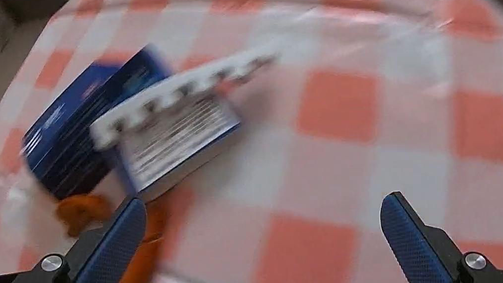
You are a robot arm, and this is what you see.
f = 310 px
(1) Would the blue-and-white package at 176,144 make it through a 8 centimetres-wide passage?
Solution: yes
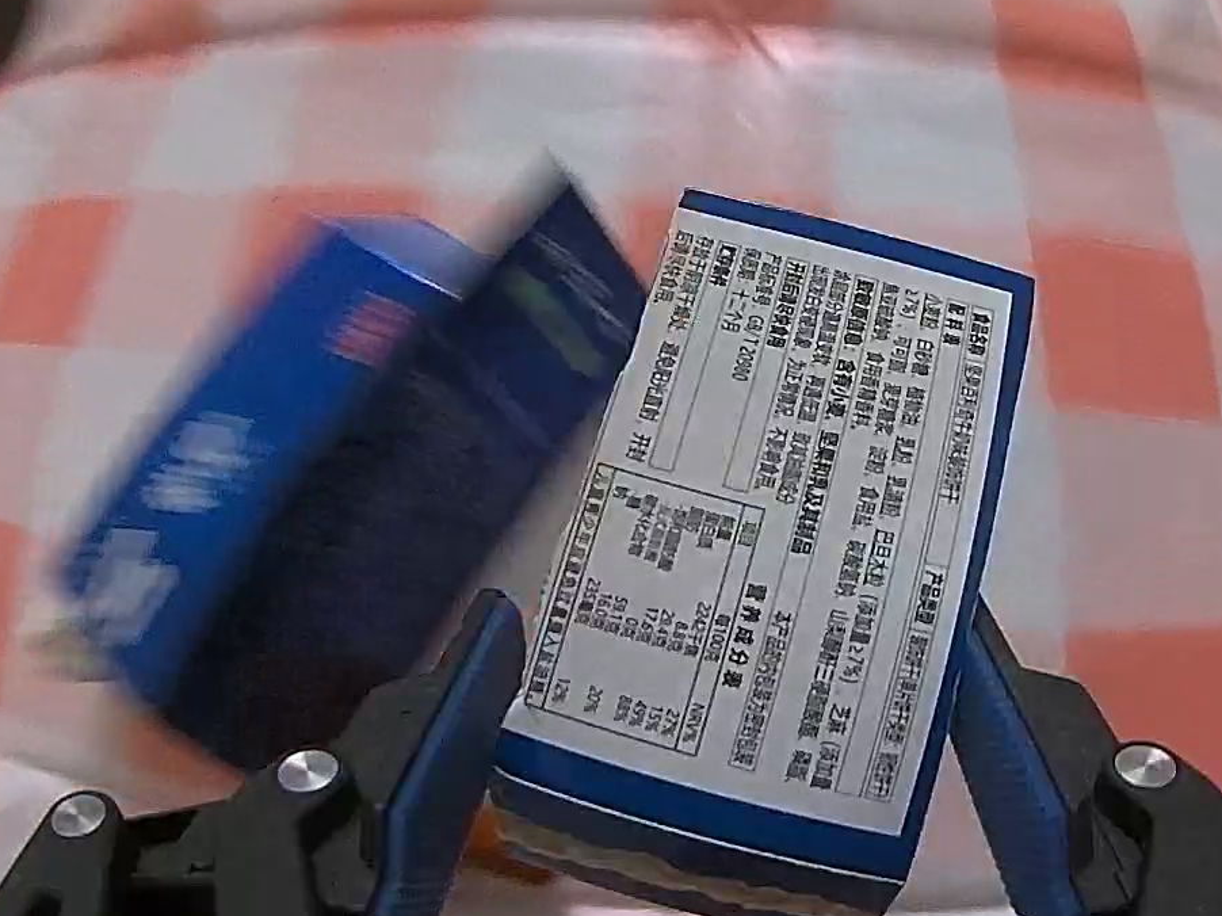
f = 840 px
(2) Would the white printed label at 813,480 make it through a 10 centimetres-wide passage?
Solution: yes
